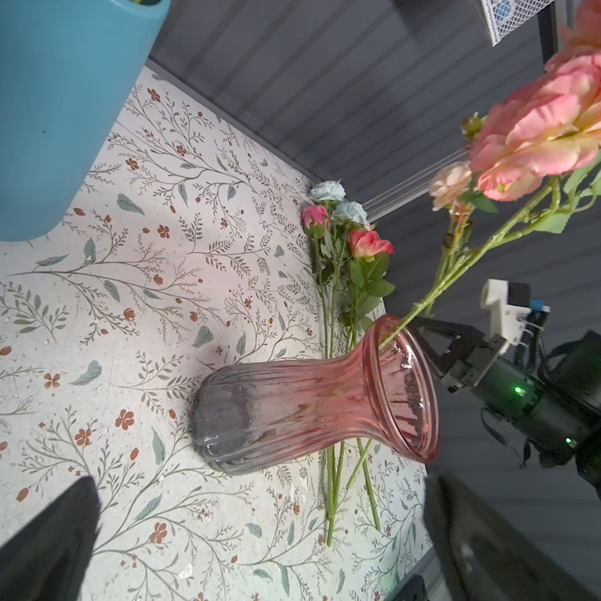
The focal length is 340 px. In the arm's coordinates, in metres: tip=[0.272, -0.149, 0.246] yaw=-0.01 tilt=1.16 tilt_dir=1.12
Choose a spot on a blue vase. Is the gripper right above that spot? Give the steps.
Blue vase: pixel (17, 114)
Going straight down, the gripper lands at: (28, 504)
Gap right in the picture ≈ -0.089 m
Gap up in the picture ≈ 0.167 m
Picture right, in the arm's axes = (cos(yaw), sin(yaw)) = (cos(-0.01), sin(-0.01)) = (1.000, -0.010)
Picture up, in the arm's axes = (-sin(yaw), cos(yaw)) = (0.010, 1.000)
Move = gap right × picture right + gap up × picture up = -0.089 × (1.000, -0.010) + 0.167 × (0.010, 1.000) = (-0.087, 0.168) m
New position = tip + move = (0.272, -0.149) + (-0.087, 0.168) = (0.185, 0.019) m
Distance to move = √((-0.087)² + 0.168²) = 0.189 m
Lined up (within 0.02 m)? 0.189 ≥ 0.02, so no
